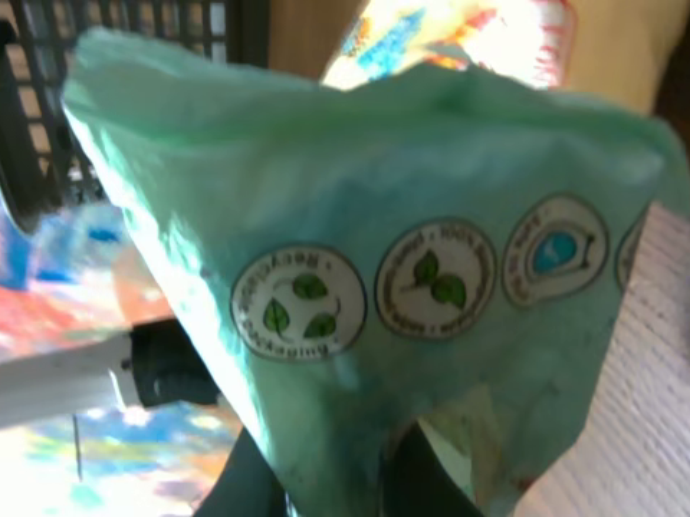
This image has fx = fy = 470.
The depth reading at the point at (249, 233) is 6.1 cm.
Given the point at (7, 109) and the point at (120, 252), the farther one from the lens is the point at (120, 252).
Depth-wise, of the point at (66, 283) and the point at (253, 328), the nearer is the point at (253, 328).
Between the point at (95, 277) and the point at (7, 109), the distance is 70.1 cm.
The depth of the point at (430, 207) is 6.5 cm.
